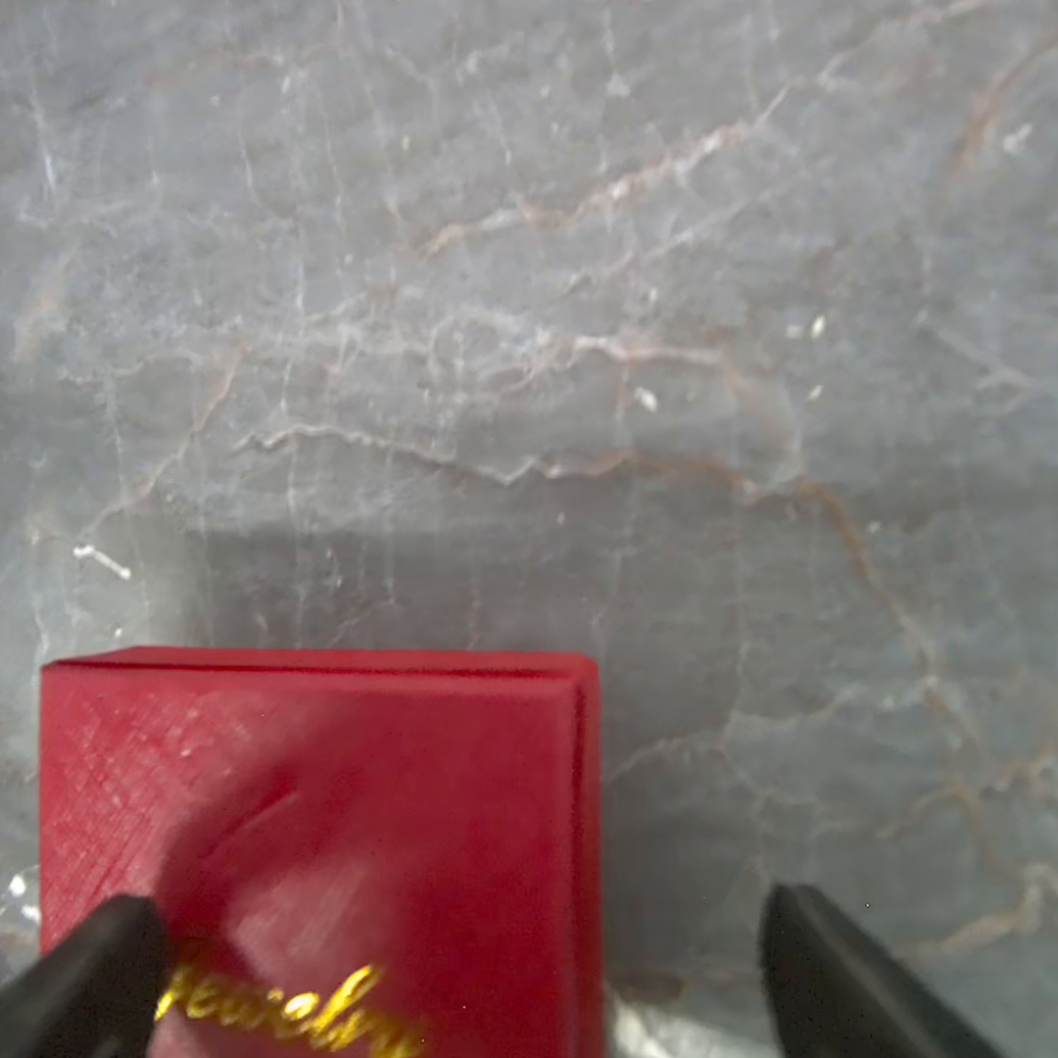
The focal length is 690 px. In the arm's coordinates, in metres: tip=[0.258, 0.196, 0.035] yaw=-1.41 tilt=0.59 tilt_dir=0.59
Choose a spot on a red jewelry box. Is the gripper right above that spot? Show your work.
Red jewelry box: pixel (350, 773)
Where the gripper would land: (466, 924)
Offset right in the picture ~ -0.013 m
Offset up in the picture ~ 0.020 m
Picture right, in the arm's axes = (cos(yaw), sin(yaw)) = (cos(-1.41), sin(-1.41)) = (0.160, -0.987)
Picture up, in the arm's axes = (-sin(yaw), cos(yaw)) = (0.987, 0.160)
Move = offset right * picture right + offset up * picture up = -0.013 * (0.160, -0.987) + 0.020 * (0.987, 0.160) = (0.018, 0.016) m
New position = tip + move = (0.258, 0.196) + (0.018, 0.016) = (0.276, 0.212) m
Distance to move = sqrt(0.018**2 + 0.016**2) = 0.024 m
Lined up (within 0.02 m)? 0.024 >= 0.02, so no
